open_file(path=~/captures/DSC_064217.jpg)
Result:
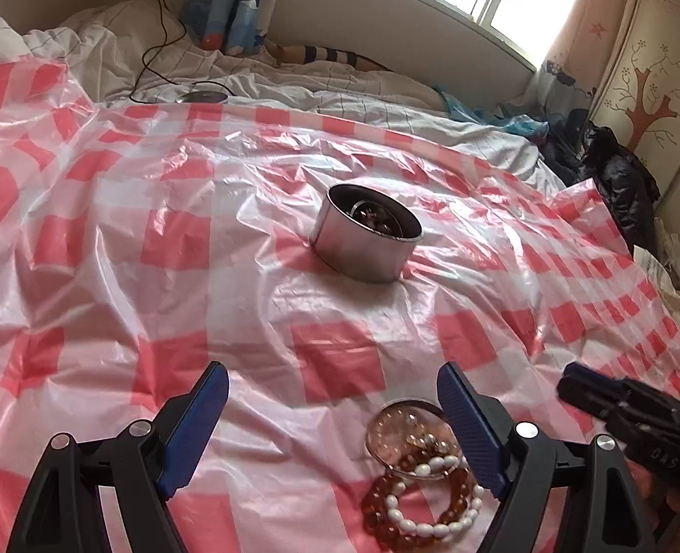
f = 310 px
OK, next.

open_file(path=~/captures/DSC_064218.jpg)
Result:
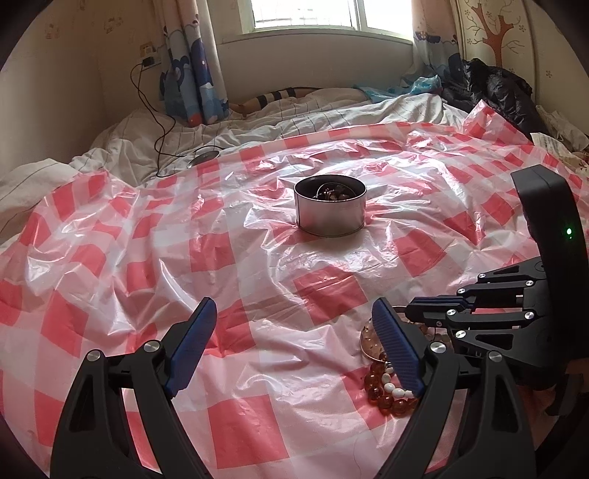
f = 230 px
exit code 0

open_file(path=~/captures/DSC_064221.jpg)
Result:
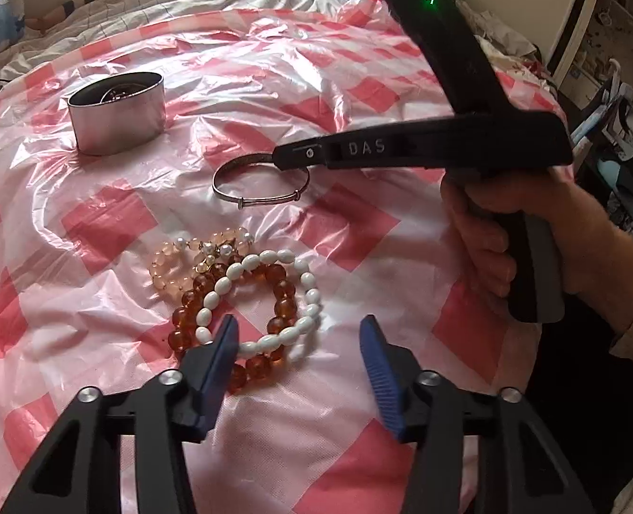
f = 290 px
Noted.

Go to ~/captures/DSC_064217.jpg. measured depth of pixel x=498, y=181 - 63 centimeters.
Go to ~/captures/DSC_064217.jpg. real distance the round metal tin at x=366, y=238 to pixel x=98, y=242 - 21 centimeters.
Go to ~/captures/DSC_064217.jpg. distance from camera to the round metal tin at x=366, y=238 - 25 centimeters.
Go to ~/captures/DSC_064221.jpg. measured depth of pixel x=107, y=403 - 6 centimeters.
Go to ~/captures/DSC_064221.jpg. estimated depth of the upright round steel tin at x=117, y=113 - 17 centimeters.
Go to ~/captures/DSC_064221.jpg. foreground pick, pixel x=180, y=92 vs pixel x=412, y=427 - Pixel x=412, y=427.
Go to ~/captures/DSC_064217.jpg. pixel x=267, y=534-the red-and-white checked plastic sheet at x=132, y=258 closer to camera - Pixel x=267, y=534.
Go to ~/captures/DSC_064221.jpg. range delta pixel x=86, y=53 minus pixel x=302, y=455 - 18 centimeters.
